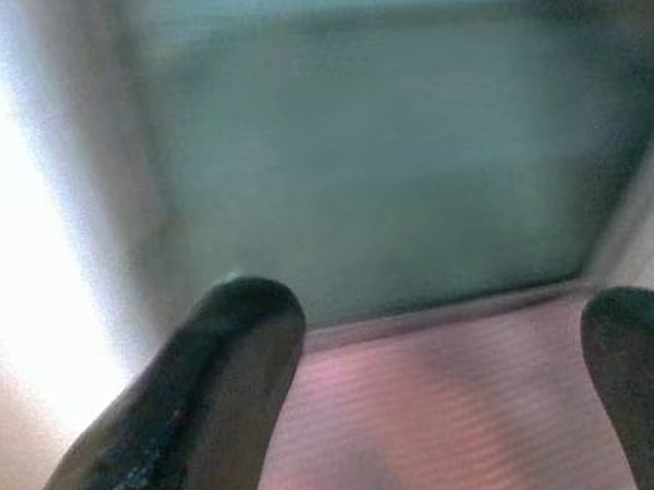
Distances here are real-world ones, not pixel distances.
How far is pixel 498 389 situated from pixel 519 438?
0.224 feet

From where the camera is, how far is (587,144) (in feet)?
2.671

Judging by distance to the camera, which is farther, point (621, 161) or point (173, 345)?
point (621, 161)

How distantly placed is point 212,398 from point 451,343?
817mm

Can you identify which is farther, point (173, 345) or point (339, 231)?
point (339, 231)

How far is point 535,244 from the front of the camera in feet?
3.062

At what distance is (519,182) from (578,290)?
19.0 cm

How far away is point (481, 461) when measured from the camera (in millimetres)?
797

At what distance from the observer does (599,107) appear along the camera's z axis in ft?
2.513

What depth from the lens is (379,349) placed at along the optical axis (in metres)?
0.859

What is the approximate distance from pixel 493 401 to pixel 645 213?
15.14 inches

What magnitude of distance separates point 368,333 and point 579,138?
0.386 meters

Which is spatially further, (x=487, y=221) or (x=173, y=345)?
(x=487, y=221)

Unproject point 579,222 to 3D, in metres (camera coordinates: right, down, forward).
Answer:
(0.382, -0.033, 0.924)

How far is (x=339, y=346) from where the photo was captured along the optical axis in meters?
0.867

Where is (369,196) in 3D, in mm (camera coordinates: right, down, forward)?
(54, -60, 790)

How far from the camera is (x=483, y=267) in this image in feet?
2.965

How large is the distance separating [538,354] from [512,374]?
0.047 meters

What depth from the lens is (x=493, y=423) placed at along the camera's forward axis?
817mm

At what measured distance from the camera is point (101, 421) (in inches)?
2.97

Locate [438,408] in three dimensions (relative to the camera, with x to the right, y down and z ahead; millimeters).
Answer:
(148, 217, 824)
